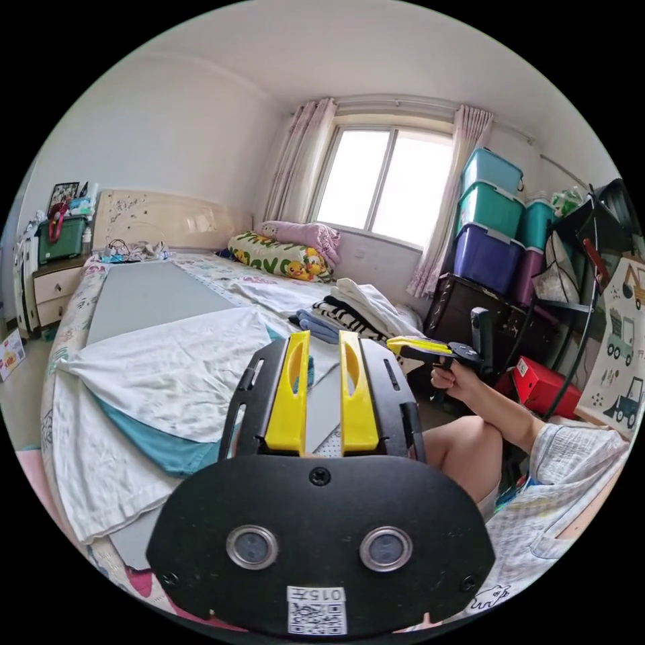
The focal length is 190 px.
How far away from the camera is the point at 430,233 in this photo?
1.545 metres

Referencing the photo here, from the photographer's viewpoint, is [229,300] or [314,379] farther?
[229,300]

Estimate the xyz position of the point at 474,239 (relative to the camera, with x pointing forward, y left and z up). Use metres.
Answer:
(0.969, -1.049, 0.622)

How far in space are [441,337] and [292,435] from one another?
143.4 centimetres

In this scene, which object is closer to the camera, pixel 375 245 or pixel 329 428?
pixel 329 428

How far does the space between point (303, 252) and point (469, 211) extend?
1470mm

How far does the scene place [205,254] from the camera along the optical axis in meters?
1.878

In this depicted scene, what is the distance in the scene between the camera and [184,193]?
1.615 meters

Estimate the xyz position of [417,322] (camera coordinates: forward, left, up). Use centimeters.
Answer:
(160.9, -86.1, 6.4)

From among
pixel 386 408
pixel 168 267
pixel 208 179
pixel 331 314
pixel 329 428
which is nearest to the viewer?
pixel 386 408

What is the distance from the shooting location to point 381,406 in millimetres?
73

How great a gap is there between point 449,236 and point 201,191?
3.005 meters

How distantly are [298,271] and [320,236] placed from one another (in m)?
0.432

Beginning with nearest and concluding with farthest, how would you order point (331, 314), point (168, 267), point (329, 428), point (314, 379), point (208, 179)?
point (329, 428)
point (314, 379)
point (331, 314)
point (168, 267)
point (208, 179)

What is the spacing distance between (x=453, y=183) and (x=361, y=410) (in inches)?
88.09

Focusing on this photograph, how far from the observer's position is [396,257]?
190.4 cm

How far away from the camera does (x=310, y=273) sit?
71.03 inches

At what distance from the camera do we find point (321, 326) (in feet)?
2.157

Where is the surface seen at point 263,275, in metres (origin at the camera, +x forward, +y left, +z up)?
(1.493, 0.509, 0.451)

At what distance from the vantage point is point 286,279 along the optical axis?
1.612m

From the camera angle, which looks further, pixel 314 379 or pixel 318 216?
pixel 318 216

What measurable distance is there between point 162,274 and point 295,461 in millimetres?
1331

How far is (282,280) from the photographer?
1.481 m
